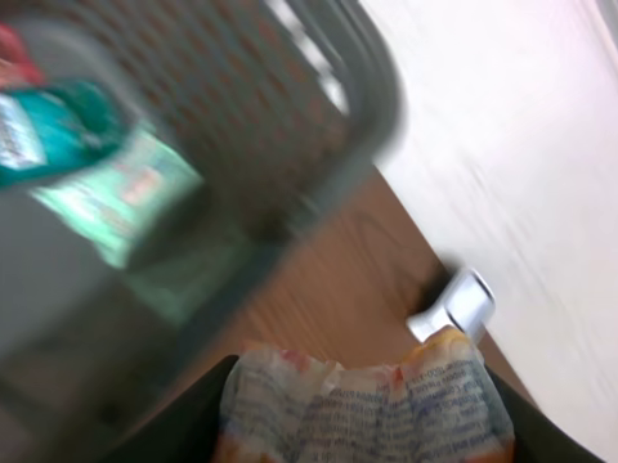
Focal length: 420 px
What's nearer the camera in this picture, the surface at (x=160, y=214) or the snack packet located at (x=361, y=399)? snack packet located at (x=361, y=399)
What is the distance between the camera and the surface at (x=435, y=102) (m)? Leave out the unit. 0.564
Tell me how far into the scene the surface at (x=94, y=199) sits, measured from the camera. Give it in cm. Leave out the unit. 37.4
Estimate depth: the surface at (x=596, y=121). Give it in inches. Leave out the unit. 18.1
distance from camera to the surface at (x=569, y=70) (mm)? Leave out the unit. 448
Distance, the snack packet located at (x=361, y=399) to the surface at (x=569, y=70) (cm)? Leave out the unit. 51.5
